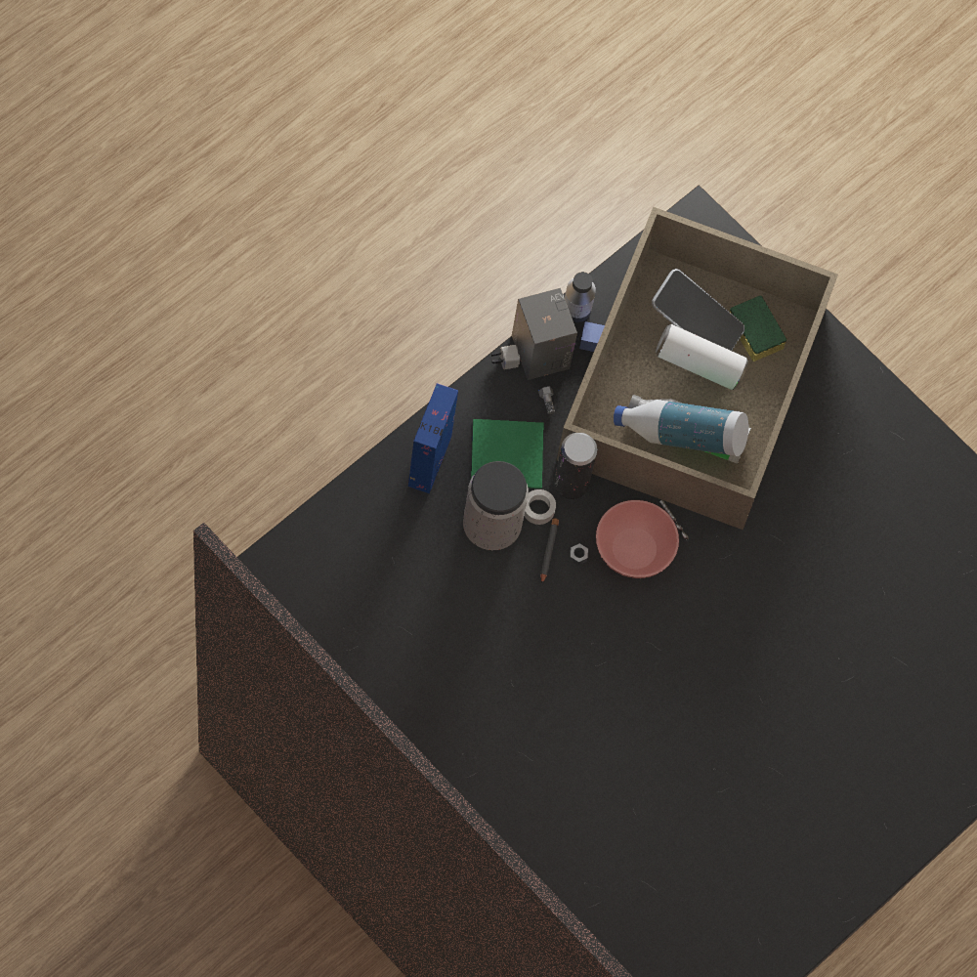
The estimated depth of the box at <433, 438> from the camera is 4.9 metres.
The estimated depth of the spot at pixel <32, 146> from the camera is 6.1 metres.
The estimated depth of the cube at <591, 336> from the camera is 5.1 metres.
